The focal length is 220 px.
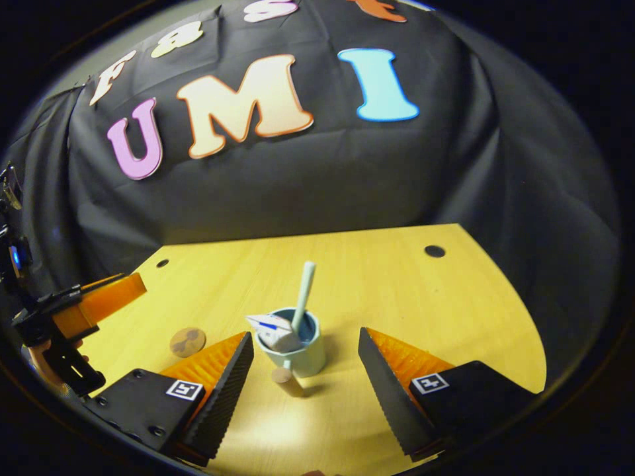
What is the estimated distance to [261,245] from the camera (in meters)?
0.619

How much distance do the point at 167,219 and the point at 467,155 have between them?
1041 millimetres

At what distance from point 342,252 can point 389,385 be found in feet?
1.467

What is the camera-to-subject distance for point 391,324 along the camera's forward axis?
292 millimetres

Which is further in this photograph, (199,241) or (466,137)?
(199,241)

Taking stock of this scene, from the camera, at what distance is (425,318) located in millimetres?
286

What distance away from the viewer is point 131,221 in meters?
0.565

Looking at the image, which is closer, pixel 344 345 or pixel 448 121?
pixel 344 345

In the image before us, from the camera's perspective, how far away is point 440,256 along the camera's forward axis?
423 mm

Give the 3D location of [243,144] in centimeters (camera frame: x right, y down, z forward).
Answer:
(-20.3, -30.2, 51.9)

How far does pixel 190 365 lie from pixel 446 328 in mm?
332

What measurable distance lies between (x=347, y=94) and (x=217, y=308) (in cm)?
67.3

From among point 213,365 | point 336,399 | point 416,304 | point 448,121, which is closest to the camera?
point 213,365

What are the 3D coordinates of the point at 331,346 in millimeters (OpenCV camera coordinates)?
(23, 182, 276)

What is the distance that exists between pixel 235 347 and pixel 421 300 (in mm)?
317

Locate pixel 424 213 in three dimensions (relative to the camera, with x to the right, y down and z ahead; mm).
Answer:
(334, -87, 599)

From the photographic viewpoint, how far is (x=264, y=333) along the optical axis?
0.546 feet

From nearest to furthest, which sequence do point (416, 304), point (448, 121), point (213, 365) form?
point (213, 365), point (416, 304), point (448, 121)

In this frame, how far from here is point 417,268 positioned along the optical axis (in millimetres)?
404

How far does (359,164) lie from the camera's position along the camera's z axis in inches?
21.11

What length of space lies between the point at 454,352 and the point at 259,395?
0.921ft

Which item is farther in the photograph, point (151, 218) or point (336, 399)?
point (151, 218)

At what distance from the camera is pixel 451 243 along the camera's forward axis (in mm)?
462
